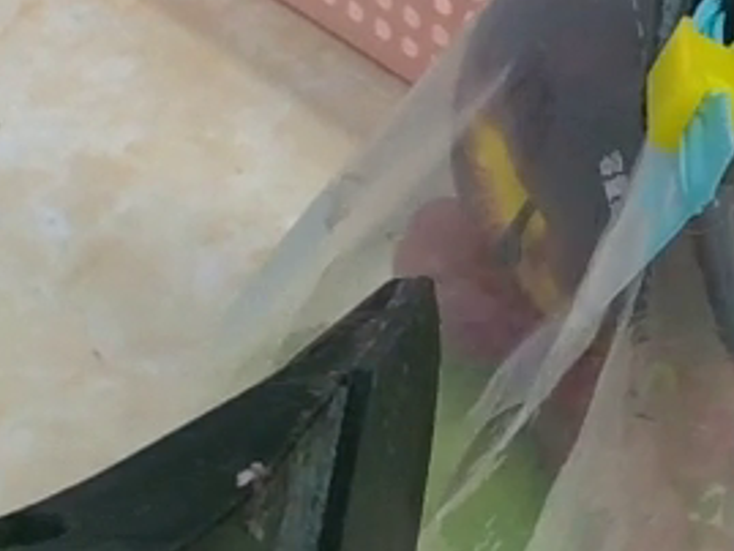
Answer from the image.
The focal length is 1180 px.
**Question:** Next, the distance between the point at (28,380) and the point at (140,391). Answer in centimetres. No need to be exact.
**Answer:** about 3 centimeters

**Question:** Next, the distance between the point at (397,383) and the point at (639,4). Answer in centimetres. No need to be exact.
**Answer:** about 7 centimeters

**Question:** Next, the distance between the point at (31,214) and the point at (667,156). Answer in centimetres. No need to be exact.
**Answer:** about 35 centimeters

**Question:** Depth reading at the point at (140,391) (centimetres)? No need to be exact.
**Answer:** about 40 centimeters

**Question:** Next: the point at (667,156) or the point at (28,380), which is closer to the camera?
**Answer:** the point at (667,156)

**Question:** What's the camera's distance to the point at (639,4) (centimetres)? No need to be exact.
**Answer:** about 16 centimeters

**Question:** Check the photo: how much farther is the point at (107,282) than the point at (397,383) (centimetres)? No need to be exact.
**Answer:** about 30 centimeters

